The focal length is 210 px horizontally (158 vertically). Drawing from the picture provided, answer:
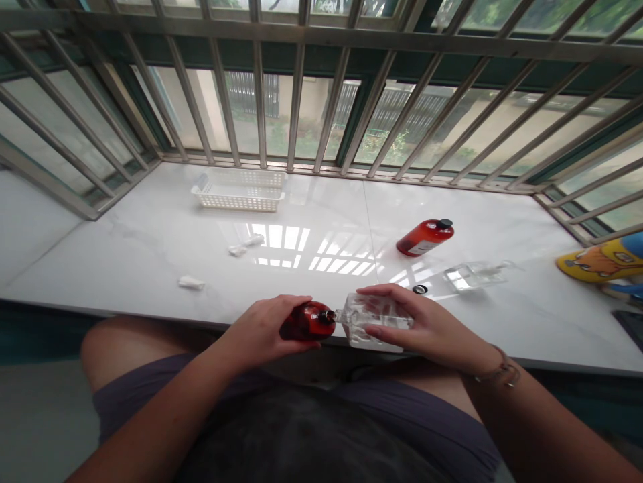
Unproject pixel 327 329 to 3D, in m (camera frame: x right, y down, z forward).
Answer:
(0.006, 0.178, 0.326)

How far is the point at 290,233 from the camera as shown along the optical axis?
1.186 metres

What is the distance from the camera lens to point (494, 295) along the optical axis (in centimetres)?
56.0

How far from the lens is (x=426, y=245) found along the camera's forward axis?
53.3 centimetres

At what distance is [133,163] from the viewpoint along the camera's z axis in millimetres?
616

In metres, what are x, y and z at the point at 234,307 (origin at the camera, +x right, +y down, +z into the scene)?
(-0.191, 0.190, 0.428)

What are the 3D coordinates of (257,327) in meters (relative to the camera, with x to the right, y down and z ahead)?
(-0.090, 0.159, 0.281)

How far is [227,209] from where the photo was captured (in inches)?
22.82

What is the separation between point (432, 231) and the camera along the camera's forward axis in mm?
515

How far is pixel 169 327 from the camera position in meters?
0.507

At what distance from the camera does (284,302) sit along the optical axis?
30.9 cm

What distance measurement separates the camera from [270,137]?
3.543 m
